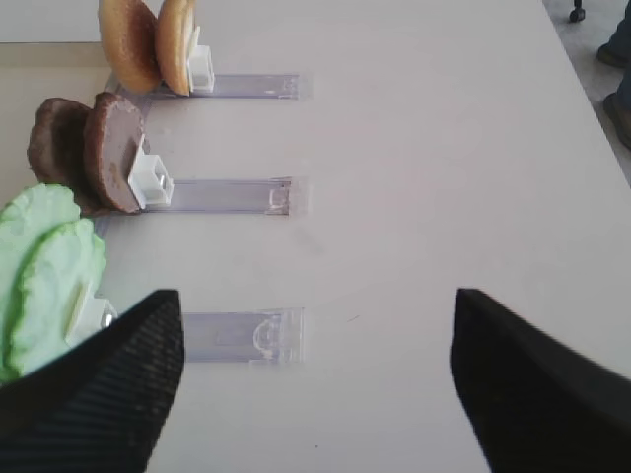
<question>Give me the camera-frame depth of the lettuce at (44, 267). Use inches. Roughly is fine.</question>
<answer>9 in</answer>
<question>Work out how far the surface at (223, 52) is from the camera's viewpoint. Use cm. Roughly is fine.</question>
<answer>48 cm</answer>
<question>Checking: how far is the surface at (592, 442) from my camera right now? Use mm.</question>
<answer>66 mm</answer>
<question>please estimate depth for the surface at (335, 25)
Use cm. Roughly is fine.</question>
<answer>51 cm</answer>
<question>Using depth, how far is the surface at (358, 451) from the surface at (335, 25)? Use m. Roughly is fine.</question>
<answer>0.41 m</answer>
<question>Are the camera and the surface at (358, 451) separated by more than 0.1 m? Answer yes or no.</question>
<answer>yes</answer>
